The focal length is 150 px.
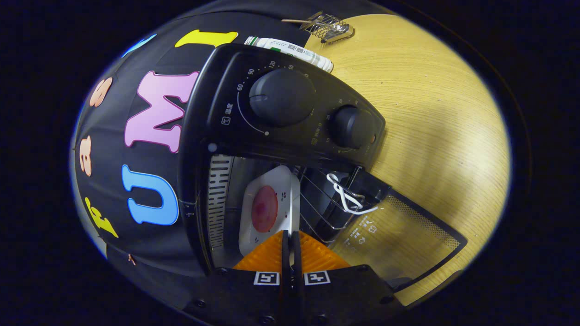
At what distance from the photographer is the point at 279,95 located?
0.229 feet

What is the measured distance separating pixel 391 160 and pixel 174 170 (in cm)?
67.5

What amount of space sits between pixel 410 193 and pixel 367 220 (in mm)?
70

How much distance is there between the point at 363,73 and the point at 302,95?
0.710 ft

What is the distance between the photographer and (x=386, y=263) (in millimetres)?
117

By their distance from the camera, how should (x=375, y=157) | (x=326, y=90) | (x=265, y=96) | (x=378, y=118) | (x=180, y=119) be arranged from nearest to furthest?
(x=265, y=96) → (x=326, y=90) → (x=378, y=118) → (x=375, y=157) → (x=180, y=119)

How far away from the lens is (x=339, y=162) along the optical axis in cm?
12.6

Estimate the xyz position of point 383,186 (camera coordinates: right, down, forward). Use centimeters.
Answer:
(8.6, 2.3, 11.8)

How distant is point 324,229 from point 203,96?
195 mm

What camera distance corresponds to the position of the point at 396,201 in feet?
0.451

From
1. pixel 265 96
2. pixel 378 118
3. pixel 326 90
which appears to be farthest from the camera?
pixel 378 118

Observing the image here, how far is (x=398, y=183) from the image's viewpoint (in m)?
0.143

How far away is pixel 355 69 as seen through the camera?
206 millimetres

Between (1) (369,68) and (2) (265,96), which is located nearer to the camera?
(2) (265,96)

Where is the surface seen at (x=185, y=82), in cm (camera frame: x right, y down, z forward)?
(-41.7, -37.5, 40.5)

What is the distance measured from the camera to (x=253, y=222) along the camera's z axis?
21.6 centimetres

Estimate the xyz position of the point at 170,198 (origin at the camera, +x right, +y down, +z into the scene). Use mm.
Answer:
(-517, 164, 486)

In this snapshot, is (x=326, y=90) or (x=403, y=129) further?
(x=403, y=129)

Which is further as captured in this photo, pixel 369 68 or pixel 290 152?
pixel 369 68

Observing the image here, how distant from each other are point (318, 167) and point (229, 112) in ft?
0.264

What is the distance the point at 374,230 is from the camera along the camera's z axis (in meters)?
0.152

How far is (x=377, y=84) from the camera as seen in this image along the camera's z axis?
0.171 m

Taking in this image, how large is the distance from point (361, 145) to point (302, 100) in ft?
0.217
